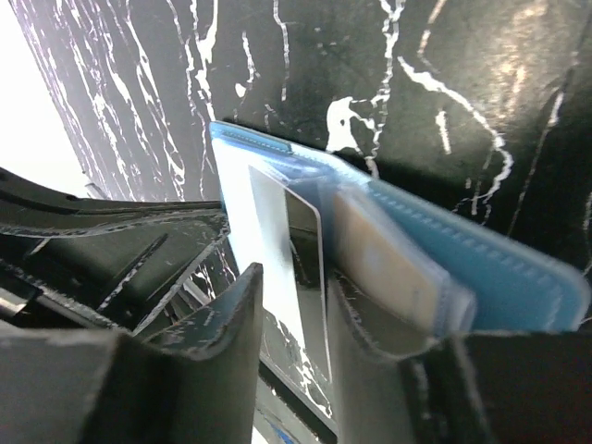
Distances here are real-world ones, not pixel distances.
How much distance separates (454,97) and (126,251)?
0.530 ft

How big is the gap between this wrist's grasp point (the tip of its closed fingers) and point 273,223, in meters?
0.022

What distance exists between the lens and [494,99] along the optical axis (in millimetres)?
79

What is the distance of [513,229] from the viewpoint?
8.8 cm

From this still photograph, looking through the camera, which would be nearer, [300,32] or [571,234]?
[571,234]

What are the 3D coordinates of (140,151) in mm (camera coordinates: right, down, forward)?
(-129, -60, 292)

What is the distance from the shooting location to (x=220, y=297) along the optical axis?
0.104 m

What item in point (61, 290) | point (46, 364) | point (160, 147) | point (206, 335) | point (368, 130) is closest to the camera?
point (46, 364)

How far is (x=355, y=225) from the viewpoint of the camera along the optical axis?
0.109 meters

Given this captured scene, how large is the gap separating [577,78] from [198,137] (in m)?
0.171

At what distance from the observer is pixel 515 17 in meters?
0.070

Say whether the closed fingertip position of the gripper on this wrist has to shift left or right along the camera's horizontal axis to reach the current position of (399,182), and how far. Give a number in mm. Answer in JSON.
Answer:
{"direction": "right", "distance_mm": 32}

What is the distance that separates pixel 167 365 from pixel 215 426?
0.030 m

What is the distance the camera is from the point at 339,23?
0.100m

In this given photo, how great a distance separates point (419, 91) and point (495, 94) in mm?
19

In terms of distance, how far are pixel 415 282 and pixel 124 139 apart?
30.0 centimetres

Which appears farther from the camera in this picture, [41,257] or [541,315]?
[41,257]

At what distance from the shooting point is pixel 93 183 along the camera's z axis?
0.530 m

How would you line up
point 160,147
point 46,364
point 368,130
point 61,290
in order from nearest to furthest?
point 46,364 < point 368,130 < point 61,290 < point 160,147

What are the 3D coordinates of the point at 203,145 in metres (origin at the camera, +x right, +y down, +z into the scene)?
(-0.052, -0.044, 0.198)

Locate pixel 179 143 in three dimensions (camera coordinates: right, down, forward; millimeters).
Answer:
(-74, -50, 222)

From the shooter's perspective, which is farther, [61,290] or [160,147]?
[160,147]

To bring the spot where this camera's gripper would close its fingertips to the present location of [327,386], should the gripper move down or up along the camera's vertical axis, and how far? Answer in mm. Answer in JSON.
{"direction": "down", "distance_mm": 74}

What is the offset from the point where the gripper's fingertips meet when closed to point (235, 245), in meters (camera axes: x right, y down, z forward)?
(-0.034, -0.009, 0.051)

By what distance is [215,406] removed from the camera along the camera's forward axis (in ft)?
0.202

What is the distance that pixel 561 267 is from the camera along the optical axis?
3.26 inches
